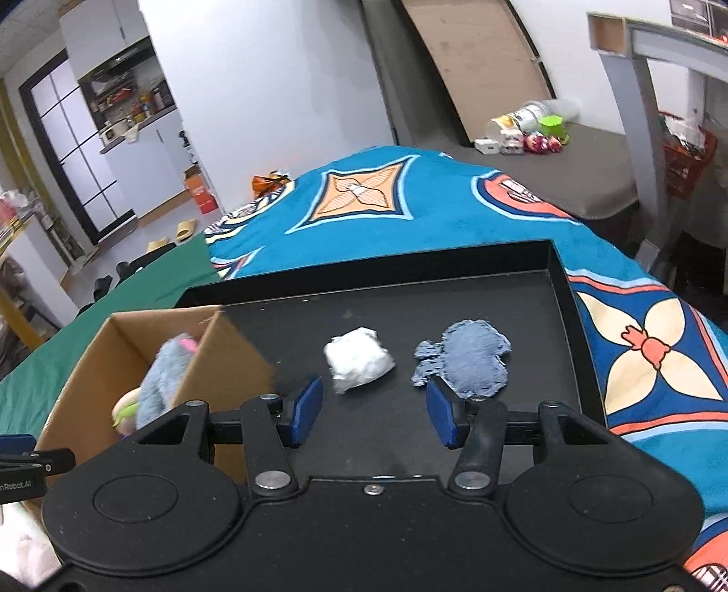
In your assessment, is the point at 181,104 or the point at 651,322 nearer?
the point at 651,322

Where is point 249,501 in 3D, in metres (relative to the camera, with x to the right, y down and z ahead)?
(-0.022, 0.036, 0.051)

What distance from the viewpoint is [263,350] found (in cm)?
30.9

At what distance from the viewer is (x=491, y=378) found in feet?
0.71

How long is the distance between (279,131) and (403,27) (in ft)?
3.24

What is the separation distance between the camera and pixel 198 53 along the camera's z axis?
1.00 meters

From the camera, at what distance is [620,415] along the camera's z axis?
0.18 metres

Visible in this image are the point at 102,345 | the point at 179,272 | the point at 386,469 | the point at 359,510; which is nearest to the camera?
the point at 359,510

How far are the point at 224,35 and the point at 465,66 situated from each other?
1.10 meters

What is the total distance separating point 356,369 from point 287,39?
1.53m

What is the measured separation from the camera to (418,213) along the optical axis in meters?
0.41

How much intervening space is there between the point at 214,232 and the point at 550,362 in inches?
22.11

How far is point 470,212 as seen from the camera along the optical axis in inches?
14.95

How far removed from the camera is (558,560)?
0.03 meters

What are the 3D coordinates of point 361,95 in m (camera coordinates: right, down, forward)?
(-0.055, -0.983, 1.423)

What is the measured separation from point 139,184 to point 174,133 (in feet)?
1.62

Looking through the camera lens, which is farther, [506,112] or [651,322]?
[506,112]

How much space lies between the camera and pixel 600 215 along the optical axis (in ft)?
1.18

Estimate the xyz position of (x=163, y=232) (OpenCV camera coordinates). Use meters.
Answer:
(-1.463, -0.475, 2.010)

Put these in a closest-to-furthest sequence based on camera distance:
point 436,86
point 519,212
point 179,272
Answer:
point 519,212, point 179,272, point 436,86

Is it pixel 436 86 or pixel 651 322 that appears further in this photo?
pixel 436 86

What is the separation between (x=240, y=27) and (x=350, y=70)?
561mm

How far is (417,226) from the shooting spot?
395 mm
